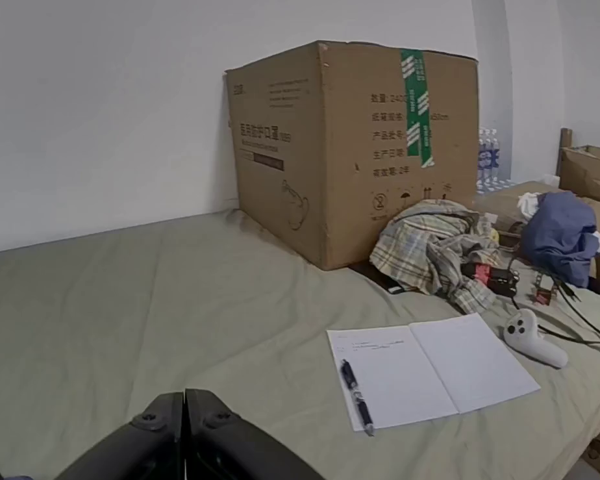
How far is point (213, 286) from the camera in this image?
2.517 feet

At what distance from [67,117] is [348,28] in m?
1.113

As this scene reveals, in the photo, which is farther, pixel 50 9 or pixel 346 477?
pixel 50 9

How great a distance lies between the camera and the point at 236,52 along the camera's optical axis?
1.175 metres

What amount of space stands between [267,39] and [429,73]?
2.118ft

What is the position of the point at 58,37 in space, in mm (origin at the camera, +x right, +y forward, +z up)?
(-723, 875, 660)

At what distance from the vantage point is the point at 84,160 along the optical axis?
1.041m

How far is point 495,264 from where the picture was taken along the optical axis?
768mm

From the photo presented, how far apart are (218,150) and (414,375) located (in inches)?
39.88

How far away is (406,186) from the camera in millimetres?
893

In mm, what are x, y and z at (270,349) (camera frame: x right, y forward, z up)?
(-42, 574, -174)

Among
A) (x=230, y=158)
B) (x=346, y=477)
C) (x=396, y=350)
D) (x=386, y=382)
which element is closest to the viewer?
(x=346, y=477)

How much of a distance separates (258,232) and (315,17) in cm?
86.4

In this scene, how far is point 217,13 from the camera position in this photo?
1.097m

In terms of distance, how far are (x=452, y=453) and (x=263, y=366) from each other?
295mm

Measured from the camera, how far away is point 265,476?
64 millimetres

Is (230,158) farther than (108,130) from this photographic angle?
Yes

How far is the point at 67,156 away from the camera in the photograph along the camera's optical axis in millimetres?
1010

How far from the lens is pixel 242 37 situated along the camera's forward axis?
1166mm

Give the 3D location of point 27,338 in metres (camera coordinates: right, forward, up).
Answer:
(-0.492, 0.537, -0.193)

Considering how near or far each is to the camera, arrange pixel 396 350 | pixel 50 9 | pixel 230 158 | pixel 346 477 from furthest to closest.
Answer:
pixel 230 158, pixel 50 9, pixel 396 350, pixel 346 477

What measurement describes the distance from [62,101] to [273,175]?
722mm

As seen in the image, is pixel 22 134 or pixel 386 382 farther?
pixel 22 134
